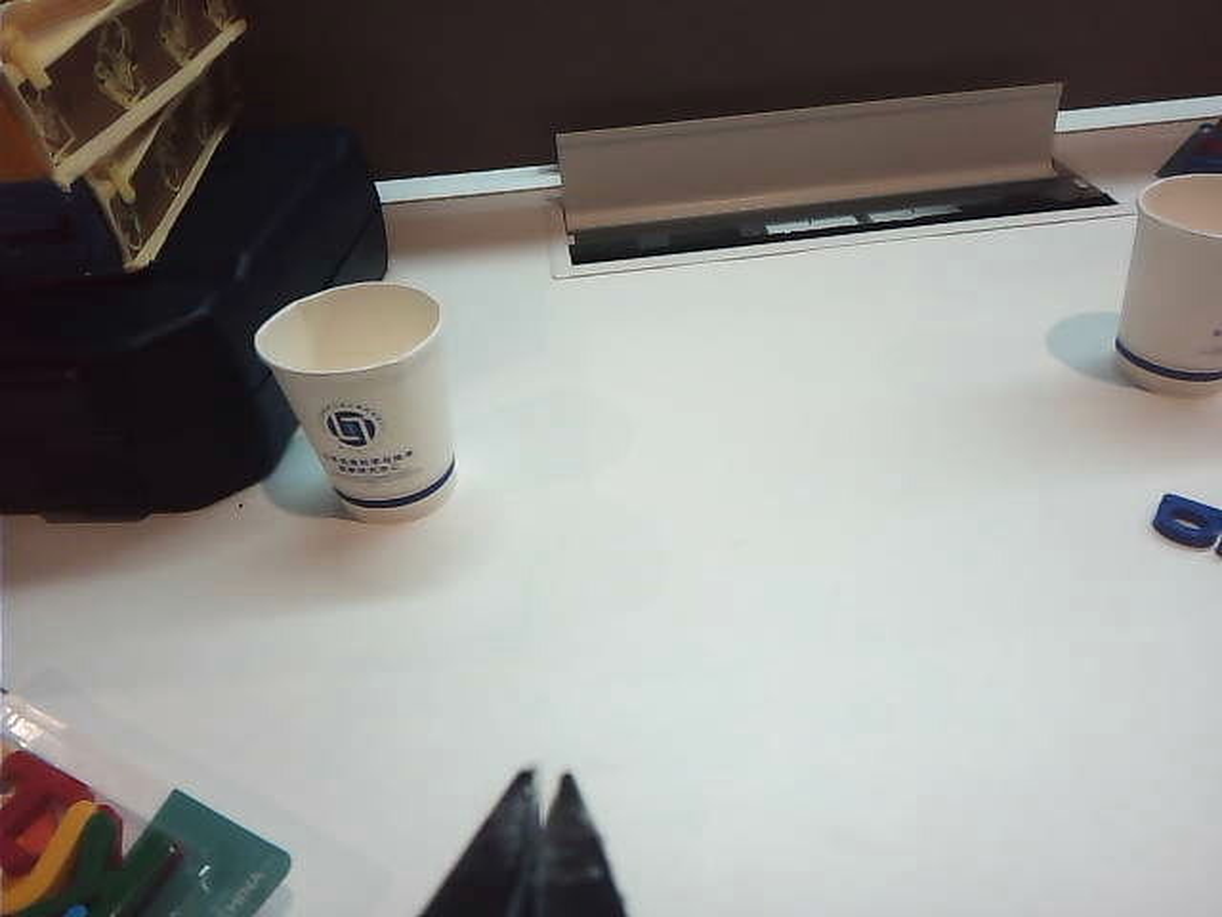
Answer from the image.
The twin cup is at a depth of 334 mm.
A grasp on the twin cup requires a jaw opening of about 64 mm.
At its longest, the twin cup measures roughly 102 mm.
